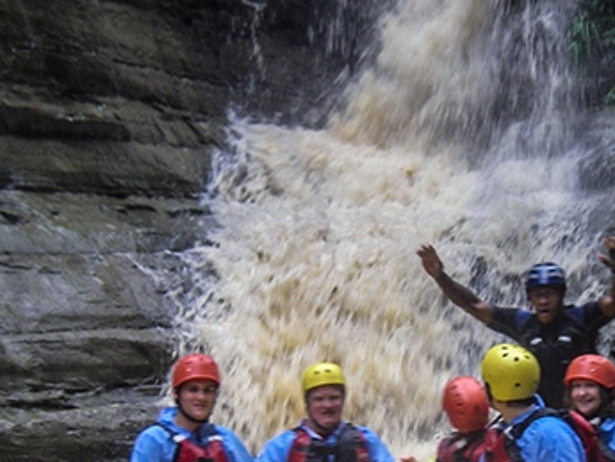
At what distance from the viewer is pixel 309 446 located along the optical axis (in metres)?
4.96

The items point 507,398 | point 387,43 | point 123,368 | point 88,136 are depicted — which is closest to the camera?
point 507,398

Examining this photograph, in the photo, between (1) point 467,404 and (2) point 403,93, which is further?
(2) point 403,93

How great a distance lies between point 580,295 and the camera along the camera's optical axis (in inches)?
319

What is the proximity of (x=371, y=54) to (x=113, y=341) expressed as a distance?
4618 millimetres

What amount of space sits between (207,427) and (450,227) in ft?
14.6

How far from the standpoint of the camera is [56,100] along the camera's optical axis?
29.5ft

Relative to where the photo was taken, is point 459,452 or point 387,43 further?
point 387,43

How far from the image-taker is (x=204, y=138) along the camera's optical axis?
31.8 feet

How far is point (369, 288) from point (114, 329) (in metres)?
2.03

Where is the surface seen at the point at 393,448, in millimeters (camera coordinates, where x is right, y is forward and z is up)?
(601, 7293, -1532)

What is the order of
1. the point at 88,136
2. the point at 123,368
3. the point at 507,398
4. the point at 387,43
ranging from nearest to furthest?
the point at 507,398 < the point at 123,368 < the point at 88,136 < the point at 387,43

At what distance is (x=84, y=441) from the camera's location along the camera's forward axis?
22.6ft

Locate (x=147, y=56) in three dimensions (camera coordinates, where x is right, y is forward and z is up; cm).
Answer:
(-140, 964, 153)

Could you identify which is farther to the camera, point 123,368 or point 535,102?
point 535,102

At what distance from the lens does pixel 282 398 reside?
7.62m

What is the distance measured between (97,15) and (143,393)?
3.62 meters

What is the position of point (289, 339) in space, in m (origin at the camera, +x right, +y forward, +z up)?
(-0.13, 8.08, -0.84)

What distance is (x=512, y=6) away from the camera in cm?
1026

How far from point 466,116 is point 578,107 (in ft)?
3.85

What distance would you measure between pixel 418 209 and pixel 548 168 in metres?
1.21

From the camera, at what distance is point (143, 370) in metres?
7.63

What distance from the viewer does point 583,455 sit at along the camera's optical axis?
176 inches
